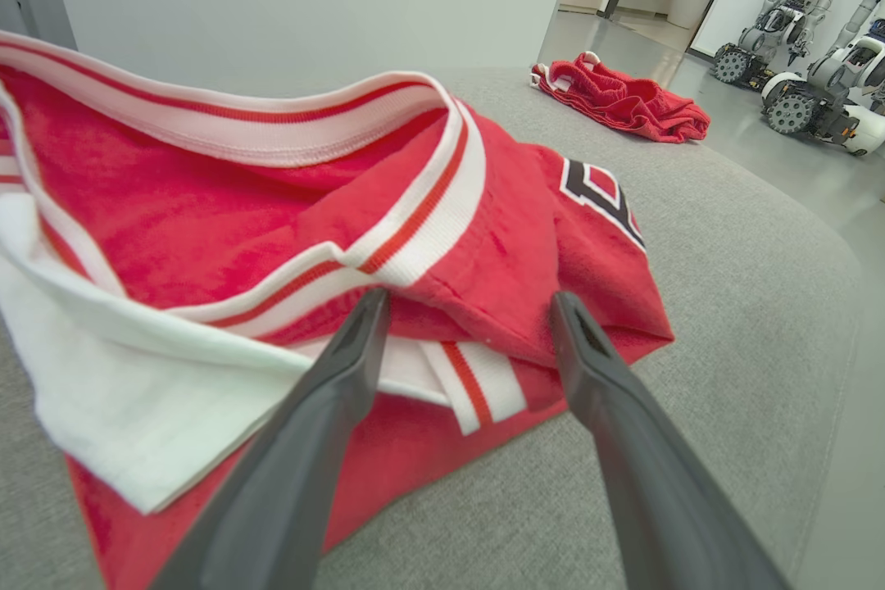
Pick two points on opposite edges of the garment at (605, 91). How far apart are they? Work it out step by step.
Actual size ≈ 19.3 cm
Opposite edges: (550, 66), (703, 137)
Size in pixels = √((703 − 550)² + (137 − 66)²) = 169 px
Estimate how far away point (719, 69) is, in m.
2.908
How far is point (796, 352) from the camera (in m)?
0.243
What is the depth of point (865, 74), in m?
2.168
